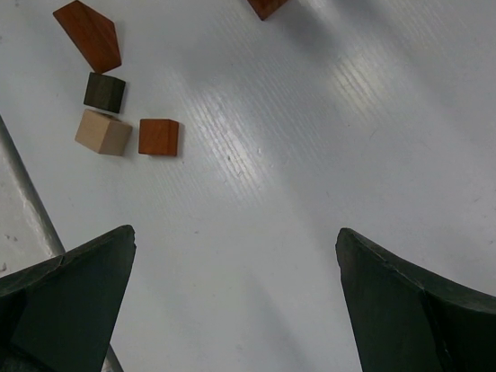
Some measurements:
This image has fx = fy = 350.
Sorting detections by x ascending, would the reddish wedge come before or after an object sitting exactly at the image centre?
Before.
Where would the dark cube located at x=104, y=92 land, top or bottom, once the image is given a quarter-turn counterclockwise?
Bottom.
Turning the image 90 degrees counterclockwise, in which half would the reddish wedge land, bottom or top?
Bottom.
To tow the dark cube located at x=104, y=92 toward the nearer side edge of the picture, do you pull it right?
No.
